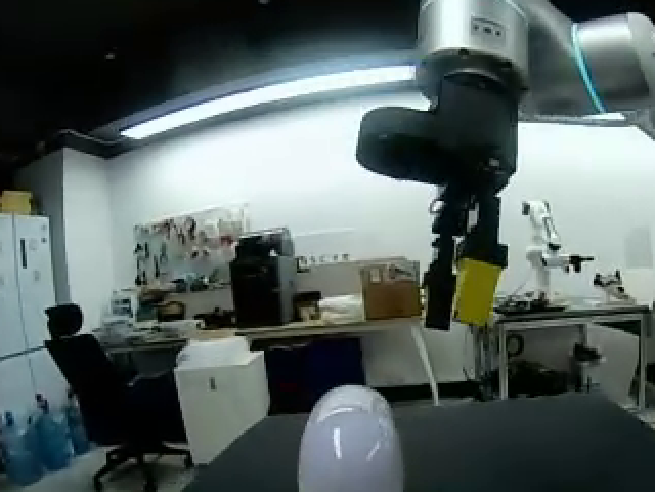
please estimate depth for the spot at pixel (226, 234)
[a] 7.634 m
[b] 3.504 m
b
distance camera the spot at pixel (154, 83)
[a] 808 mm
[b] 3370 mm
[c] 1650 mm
b
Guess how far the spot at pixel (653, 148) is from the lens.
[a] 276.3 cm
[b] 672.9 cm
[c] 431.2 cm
a
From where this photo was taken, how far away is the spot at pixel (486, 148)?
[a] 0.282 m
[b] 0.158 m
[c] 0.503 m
a
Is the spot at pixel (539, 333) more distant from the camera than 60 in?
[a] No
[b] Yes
b
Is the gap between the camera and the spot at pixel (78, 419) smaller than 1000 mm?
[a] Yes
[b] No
b
